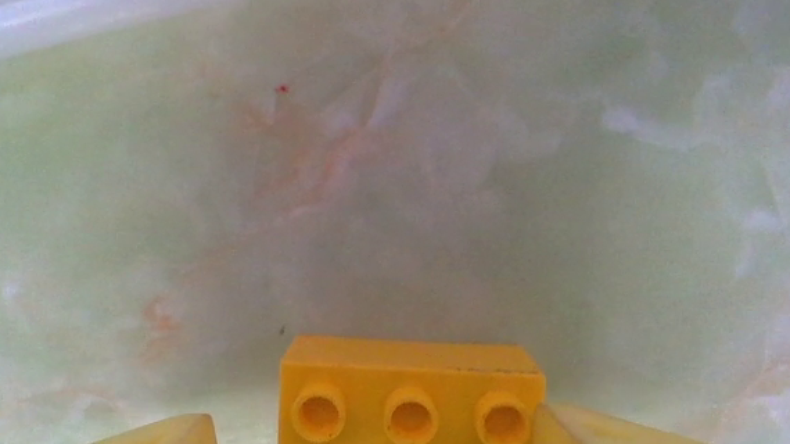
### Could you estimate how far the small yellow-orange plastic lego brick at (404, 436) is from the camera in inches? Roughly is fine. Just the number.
4

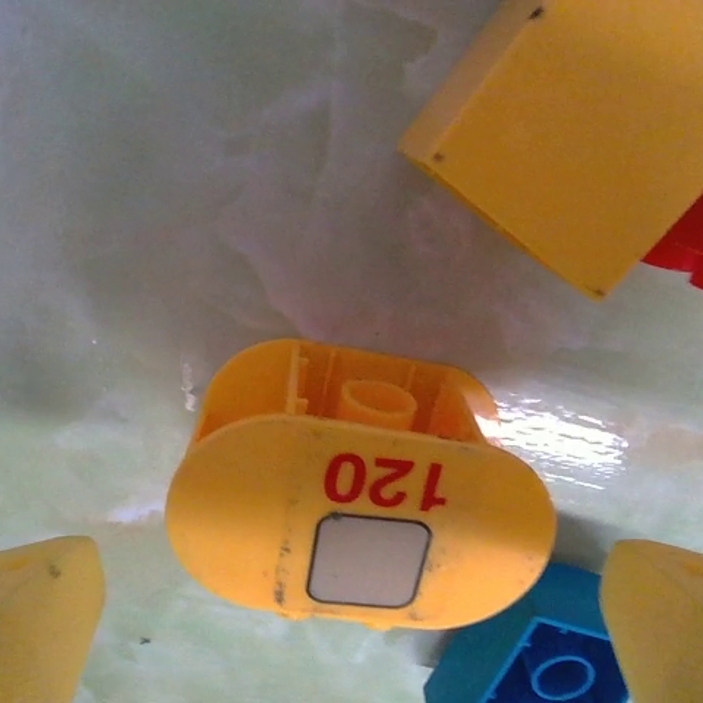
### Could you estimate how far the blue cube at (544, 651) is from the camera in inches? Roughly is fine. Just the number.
5

